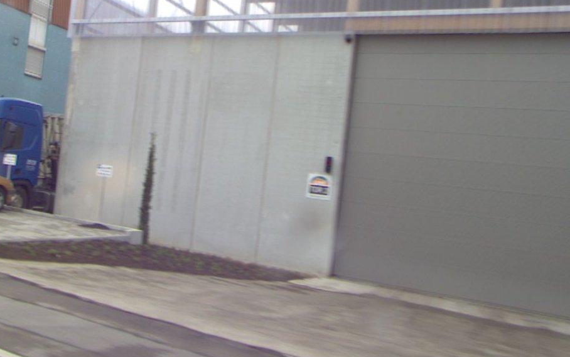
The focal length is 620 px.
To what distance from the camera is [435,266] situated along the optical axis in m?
15.6

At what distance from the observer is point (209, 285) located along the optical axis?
36.6 feet

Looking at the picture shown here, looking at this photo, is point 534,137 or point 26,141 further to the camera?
point 26,141

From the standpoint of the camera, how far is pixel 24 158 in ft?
59.7

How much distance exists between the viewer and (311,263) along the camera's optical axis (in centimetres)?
1620

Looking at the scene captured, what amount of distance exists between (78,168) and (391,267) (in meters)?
9.79

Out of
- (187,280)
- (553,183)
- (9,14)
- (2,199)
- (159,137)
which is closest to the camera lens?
(187,280)

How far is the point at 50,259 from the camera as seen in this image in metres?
9.76

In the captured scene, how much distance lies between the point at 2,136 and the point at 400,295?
11859mm

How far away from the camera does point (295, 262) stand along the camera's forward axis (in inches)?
644

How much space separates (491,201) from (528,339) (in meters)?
3.91

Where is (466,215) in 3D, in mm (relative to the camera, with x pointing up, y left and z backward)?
(-834, -4076, -15393)

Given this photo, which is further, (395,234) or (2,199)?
(395,234)

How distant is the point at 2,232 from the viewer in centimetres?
1061

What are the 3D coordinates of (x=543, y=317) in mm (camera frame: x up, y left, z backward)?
(-2895, -5486, -14811)

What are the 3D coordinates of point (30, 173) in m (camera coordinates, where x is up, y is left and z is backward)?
(0.15, 8.01, -18.52)

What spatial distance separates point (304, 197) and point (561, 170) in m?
5.70

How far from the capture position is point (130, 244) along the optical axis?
42.1 feet

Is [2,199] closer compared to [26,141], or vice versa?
[2,199]

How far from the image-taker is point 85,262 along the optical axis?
10342 millimetres

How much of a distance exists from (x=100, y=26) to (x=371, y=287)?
11.0 meters

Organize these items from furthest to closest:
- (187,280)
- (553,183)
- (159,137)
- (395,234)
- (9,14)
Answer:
1. (9,14)
2. (159,137)
3. (395,234)
4. (553,183)
5. (187,280)

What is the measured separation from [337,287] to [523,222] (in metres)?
4.30
